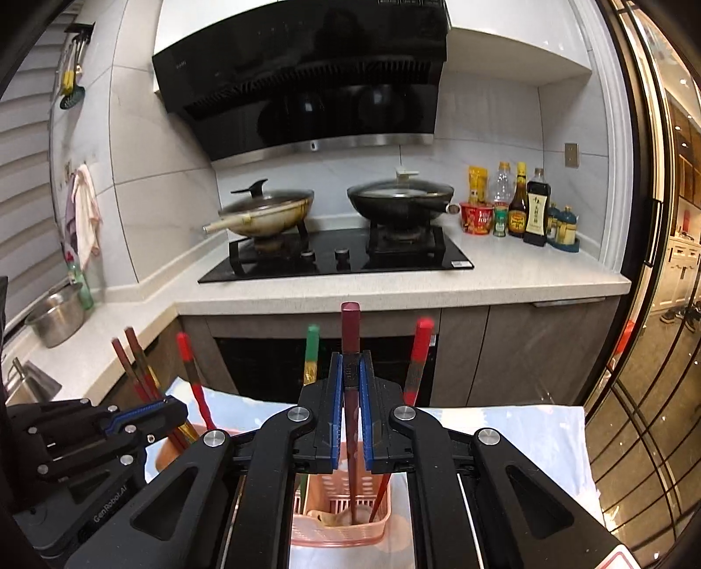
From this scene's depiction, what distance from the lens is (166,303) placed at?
61.1 cm

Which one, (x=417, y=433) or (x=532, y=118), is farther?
(x=532, y=118)

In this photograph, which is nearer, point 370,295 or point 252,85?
point 370,295

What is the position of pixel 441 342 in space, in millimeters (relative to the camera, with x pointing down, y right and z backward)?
(116, 216, -628)

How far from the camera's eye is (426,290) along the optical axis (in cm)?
55.9

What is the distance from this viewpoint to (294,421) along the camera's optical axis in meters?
0.07

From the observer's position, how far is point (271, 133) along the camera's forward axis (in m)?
0.85

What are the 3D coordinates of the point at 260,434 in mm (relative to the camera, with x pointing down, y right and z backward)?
(40, -26, -68)

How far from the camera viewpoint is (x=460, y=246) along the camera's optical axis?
79.5cm

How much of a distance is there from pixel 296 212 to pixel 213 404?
0.58 meters

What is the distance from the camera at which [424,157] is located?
945mm

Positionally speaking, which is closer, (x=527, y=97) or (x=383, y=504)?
(x=383, y=504)

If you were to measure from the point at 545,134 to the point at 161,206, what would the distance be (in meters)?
1.52

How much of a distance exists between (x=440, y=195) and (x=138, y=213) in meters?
0.88

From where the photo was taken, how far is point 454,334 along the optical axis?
24.18 inches

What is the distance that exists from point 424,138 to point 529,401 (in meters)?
1.01

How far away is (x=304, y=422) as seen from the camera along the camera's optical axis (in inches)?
2.94
